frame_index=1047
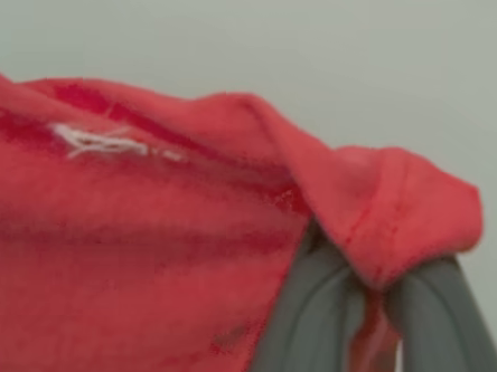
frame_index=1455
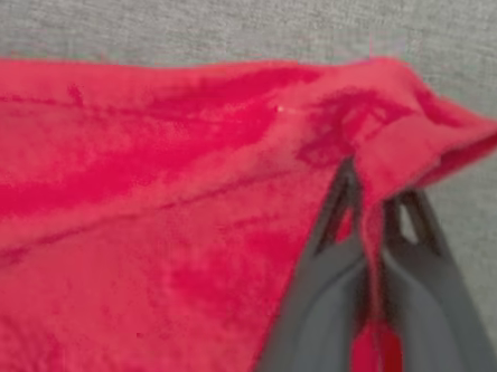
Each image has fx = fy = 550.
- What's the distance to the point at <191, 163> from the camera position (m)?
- 0.159 metres
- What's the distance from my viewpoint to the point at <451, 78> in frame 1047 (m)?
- 0.518 metres
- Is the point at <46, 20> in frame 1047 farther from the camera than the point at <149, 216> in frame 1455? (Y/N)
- Y
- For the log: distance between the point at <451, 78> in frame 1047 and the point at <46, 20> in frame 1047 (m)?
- 0.455 metres
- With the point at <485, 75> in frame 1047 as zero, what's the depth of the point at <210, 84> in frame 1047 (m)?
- 0.116 metres
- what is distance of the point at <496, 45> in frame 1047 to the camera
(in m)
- 0.487 metres
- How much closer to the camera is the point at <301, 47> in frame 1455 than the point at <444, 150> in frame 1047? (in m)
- 0.391 metres
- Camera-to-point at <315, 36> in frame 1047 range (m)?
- 0.552 metres
